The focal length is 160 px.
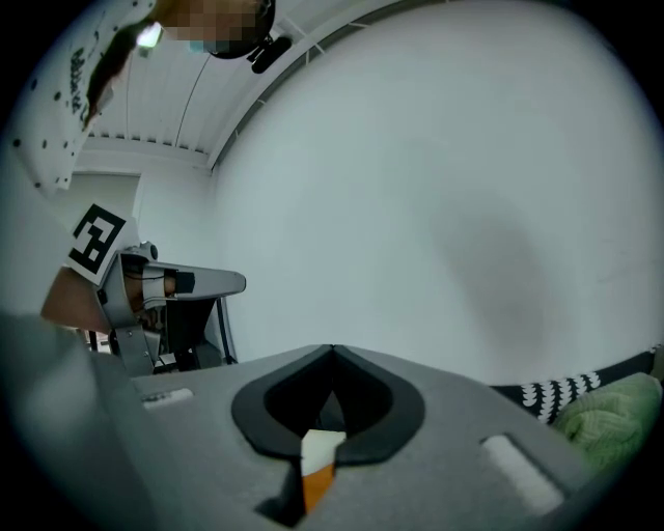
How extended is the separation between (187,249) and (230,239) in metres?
0.888

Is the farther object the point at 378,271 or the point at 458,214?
the point at 378,271

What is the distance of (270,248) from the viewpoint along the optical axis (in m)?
0.848

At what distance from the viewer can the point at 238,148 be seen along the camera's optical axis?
1.275 m

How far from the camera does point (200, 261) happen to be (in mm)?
1616

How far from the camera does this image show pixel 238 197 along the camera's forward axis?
1.164m

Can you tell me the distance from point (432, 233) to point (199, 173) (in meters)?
2.689

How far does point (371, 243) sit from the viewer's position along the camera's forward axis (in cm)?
50.1

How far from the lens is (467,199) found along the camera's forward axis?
0.327m

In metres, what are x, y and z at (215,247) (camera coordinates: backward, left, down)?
(-1.623, 1.409, -0.233)

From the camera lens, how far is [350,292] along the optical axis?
0.552 metres

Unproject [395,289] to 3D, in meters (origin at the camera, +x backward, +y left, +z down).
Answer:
(-0.457, -0.192, 0.071)

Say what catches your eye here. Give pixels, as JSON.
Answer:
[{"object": "cushion", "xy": [320, 462]}]

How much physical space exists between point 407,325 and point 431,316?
0.076m

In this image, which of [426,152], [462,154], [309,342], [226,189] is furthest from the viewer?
[226,189]

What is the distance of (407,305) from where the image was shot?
1.430 feet

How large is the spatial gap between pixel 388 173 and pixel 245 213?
3.406 ft

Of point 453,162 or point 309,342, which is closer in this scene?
point 453,162
